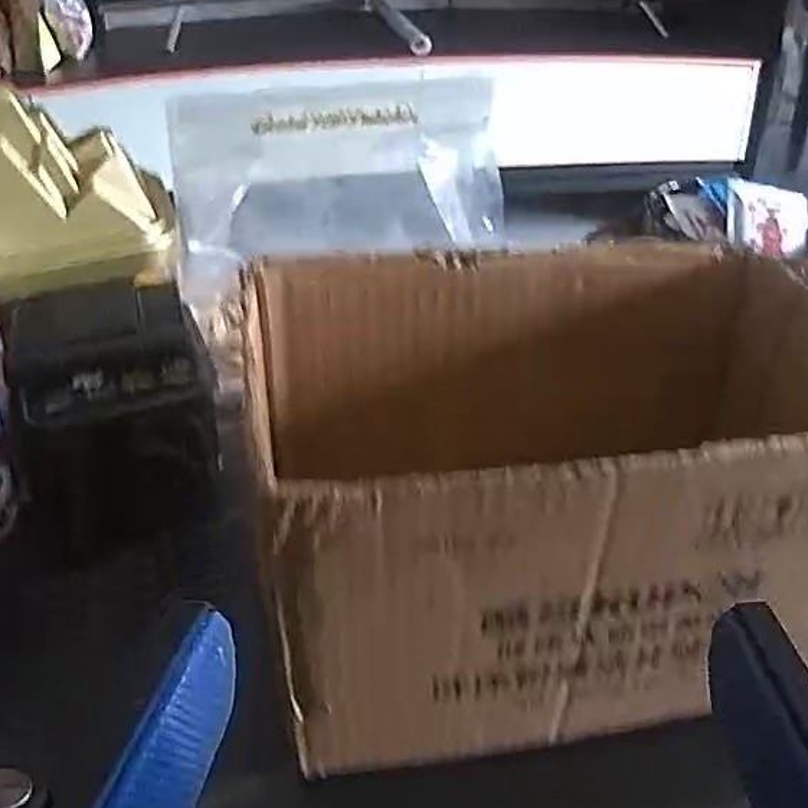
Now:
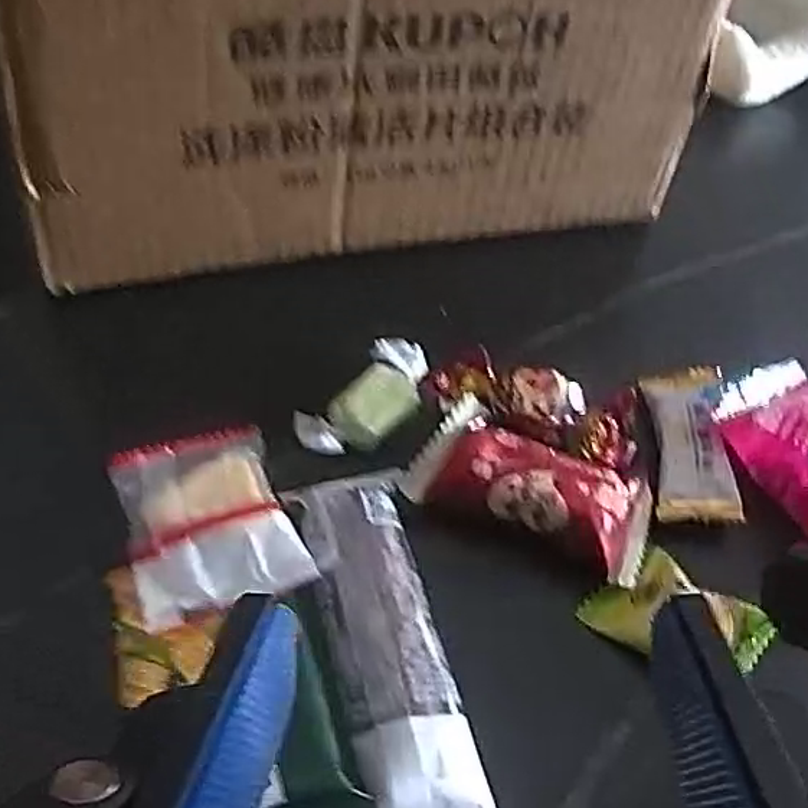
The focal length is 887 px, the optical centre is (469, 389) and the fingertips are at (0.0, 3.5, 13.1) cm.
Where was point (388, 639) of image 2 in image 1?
out of view
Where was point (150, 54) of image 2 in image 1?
[412, 628]
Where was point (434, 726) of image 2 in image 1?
out of view
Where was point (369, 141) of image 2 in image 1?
[589, 674]
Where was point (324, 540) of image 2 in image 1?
out of view
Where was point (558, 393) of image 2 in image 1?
out of view
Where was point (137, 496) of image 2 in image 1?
out of view
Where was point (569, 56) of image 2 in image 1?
[761, 598]
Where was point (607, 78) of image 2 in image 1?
[790, 607]
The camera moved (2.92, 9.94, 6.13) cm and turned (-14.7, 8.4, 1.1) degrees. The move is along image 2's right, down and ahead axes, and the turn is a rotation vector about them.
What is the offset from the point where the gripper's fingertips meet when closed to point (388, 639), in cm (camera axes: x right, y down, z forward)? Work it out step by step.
In image 1: out of view, so can't triangulate
Depth by eye ≈ 19.9 cm
Right of the camera ≈ -1.9 cm
Down from the camera ≈ 5.8 cm
Offset = (right, down, depth) - fingertips = (-1.9, 5.8, 19.9) - (0.0, 3.5, 13.1) = (-1.9, 2.3, 6.8) cm
Between the fingers? no
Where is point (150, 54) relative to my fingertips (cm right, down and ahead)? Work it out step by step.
In image 1: (412, 628)
Lens distortion: too large to triangulate
Depth by eye ≈ 22.0 cm
Right of the camera ≈ -8.8 cm
Down from the camera ≈ -9.2 cm
Offset = (right, down, depth) - fingertips = (-8.8, -9.2, 22.0) - (0.0, 3.5, 13.1) = (-8.8, -12.7, 8.9) cm
Between the fingers? no
